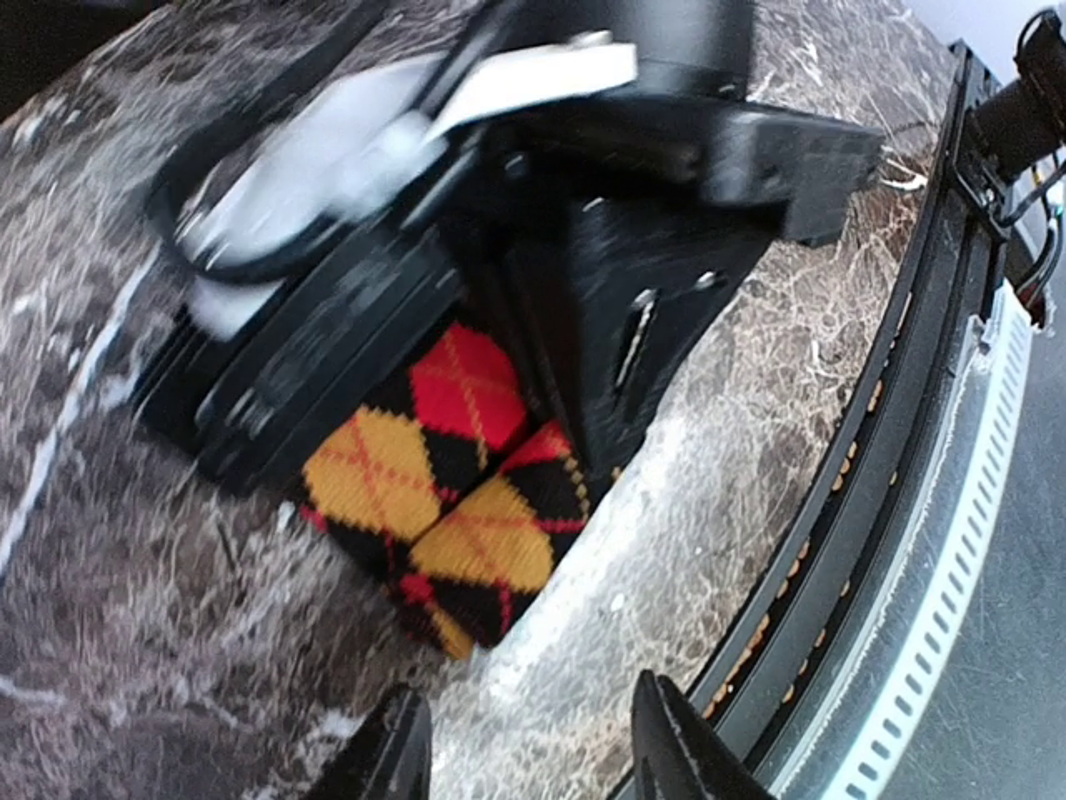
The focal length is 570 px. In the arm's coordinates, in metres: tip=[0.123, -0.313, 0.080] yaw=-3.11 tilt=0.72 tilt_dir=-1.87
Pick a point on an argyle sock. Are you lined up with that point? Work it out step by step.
Argyle sock: pixel (442, 500)
Spot straight below the gripper: (484, 660)
Gap right in the image ≈ -0.009 m
Gap up in the image ≈ 0.040 m
Image right, in the arm's axes = (cos(yaw), sin(yaw)) = (cos(-3.11), sin(-3.11)) = (-1.000, -0.032)
Image up, in the arm's axes = (-sin(yaw), cos(yaw)) = (0.032, -1.000)
Move = gap right × image right + gap up × image up = -0.009 × (-1.000, -0.032) + 0.040 × (0.032, -1.000) = (0.010, -0.040) m
Goal = tip + move = (0.123, -0.313) + (0.010, -0.040) = (0.133, -0.353) m
Length of the move = √(0.010² + (-0.040)²) = 0.041 m
Lined up (within 0.02 m)? 0.041 ≥ 0.02, so no
